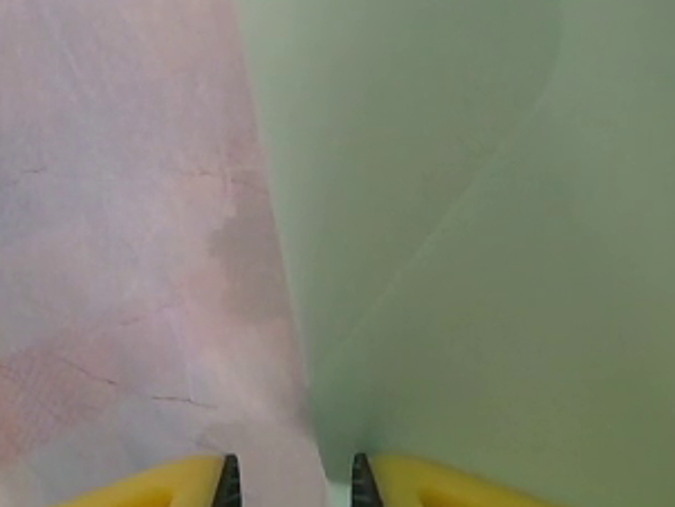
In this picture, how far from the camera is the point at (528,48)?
6.4cm
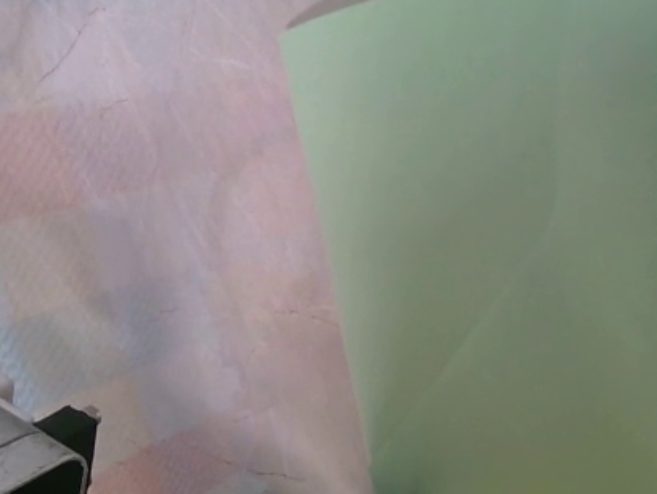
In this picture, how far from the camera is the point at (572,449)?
6.5cm
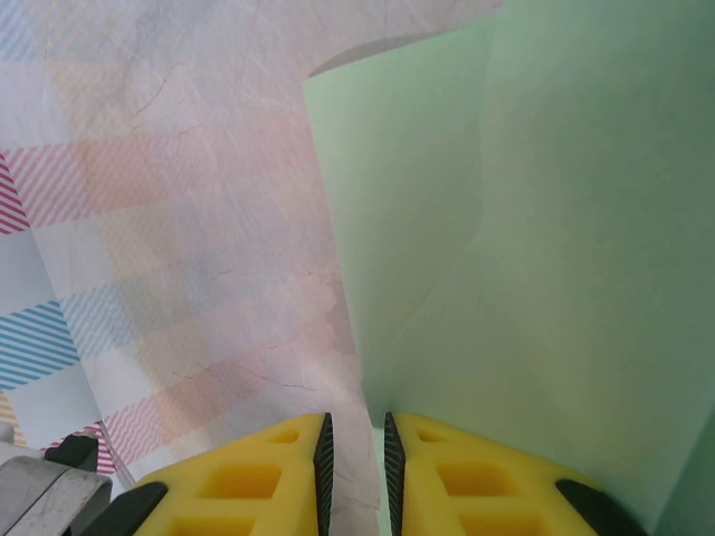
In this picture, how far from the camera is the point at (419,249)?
7.4cm
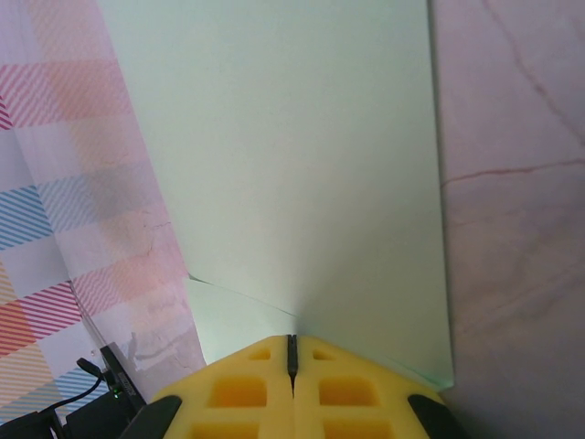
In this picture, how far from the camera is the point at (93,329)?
54.1cm
